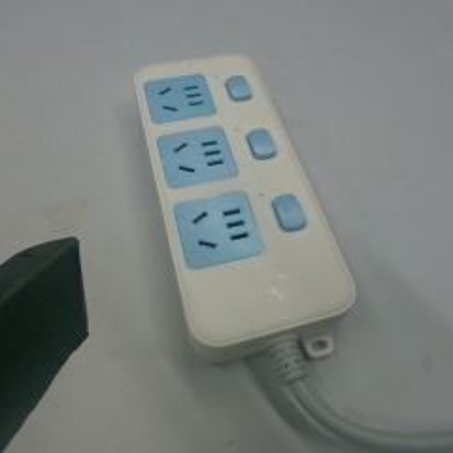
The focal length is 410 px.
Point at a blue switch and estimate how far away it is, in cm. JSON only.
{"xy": [287, 208], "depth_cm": 18.3}
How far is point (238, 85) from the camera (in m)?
0.223
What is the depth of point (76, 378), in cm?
17.0
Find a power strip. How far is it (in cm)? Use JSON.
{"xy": [265, 280], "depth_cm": 16.7}
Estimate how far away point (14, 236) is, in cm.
20.2
